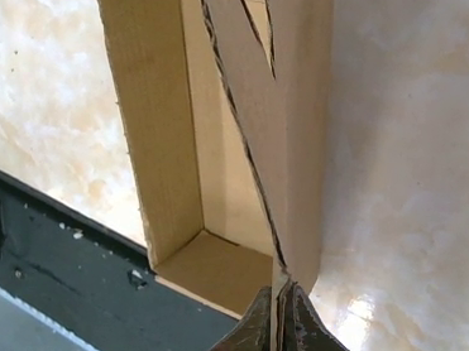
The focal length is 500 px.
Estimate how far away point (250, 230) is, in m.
0.323
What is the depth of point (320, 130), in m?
0.263
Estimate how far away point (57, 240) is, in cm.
43.0
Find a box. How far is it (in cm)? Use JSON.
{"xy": [213, 248], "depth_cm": 33.2}
